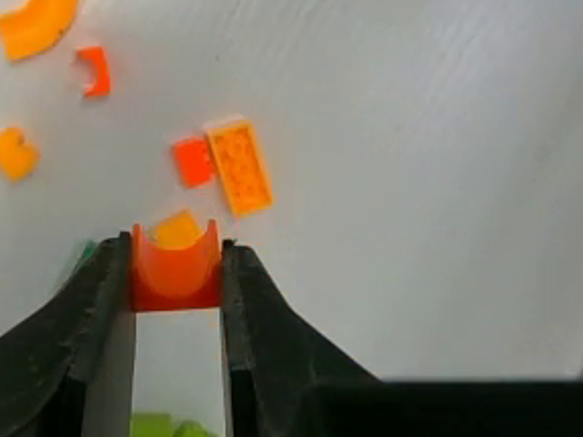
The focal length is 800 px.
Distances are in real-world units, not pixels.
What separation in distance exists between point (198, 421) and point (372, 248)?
0.315 feet

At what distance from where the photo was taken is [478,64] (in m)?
0.308

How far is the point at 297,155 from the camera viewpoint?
300mm

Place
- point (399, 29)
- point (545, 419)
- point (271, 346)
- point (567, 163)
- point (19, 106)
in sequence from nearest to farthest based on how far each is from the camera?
point (545, 419)
point (271, 346)
point (19, 106)
point (399, 29)
point (567, 163)

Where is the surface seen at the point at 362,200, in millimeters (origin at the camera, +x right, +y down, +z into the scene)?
(27, -7, 310)

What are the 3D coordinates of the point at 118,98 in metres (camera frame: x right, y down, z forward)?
(-0.062, -0.043, 0.280)

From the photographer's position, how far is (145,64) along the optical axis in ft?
0.915

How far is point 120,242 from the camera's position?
5.83 inches

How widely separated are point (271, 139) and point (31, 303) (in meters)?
0.108

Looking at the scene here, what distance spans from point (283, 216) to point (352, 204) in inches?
1.07

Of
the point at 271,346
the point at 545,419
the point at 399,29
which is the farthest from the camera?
the point at 399,29

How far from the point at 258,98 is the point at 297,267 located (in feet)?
0.219

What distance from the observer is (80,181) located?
28.3 centimetres

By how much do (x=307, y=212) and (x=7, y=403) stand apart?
0.763 ft

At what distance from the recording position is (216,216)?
29.8cm

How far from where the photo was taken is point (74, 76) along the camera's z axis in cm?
27.4

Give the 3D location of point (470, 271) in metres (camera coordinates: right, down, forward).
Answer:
(0.070, 0.020, 0.327)

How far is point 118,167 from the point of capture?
0.936 feet

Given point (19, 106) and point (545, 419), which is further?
point (19, 106)

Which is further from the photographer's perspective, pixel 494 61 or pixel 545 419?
pixel 494 61

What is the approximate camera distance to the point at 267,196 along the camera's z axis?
0.294 metres

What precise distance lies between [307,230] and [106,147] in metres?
0.082

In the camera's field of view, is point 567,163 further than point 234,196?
Yes
